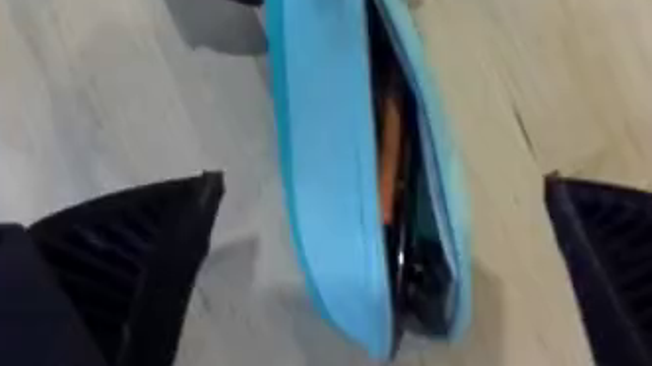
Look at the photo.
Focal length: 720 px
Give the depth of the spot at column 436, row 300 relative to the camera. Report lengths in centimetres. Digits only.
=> 36.7
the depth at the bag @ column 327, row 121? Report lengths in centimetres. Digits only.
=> 34.5
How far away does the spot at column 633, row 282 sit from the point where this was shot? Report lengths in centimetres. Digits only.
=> 13.3
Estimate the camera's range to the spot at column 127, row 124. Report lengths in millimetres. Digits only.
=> 407
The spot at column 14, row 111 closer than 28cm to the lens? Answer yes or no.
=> no
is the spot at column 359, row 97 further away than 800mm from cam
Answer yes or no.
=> no
